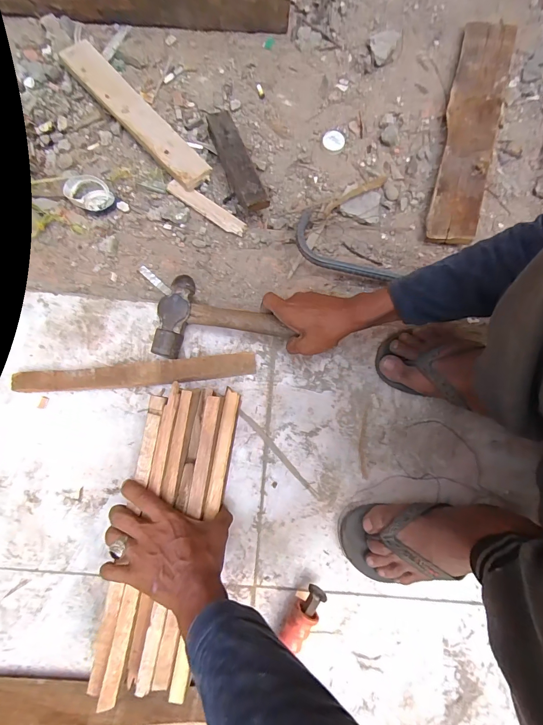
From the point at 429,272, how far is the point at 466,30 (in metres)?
0.643

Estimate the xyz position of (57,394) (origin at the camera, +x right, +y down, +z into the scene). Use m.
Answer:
(-0.306, 0.046, 0.486)

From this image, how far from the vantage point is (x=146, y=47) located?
64.8 cm

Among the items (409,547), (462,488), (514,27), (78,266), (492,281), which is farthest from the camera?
(514,27)

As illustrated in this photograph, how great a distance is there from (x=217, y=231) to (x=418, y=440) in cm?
46.2

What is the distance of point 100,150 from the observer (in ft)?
2.017

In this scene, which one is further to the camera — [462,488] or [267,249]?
[267,249]

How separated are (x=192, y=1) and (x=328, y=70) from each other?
0.269 metres

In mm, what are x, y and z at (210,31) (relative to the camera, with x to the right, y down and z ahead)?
(-117, -636, 654)

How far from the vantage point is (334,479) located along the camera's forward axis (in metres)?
0.483

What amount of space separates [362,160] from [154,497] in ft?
2.106

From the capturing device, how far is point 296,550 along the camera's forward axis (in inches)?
18.38

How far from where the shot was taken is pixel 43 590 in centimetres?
45.2

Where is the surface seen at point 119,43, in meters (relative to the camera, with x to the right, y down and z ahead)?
(-0.289, -0.603, 0.645)

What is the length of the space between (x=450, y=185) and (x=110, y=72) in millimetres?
628

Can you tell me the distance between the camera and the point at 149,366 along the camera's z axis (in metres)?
0.479

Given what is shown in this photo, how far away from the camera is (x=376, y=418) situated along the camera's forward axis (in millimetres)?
495

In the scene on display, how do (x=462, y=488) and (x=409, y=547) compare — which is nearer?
(x=409, y=547)

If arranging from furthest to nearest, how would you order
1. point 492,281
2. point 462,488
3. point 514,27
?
1. point 514,27
2. point 462,488
3. point 492,281

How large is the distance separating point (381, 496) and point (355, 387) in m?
0.156

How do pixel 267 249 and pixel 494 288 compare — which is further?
pixel 267 249

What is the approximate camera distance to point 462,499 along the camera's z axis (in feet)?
1.565

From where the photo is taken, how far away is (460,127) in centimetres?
59.6
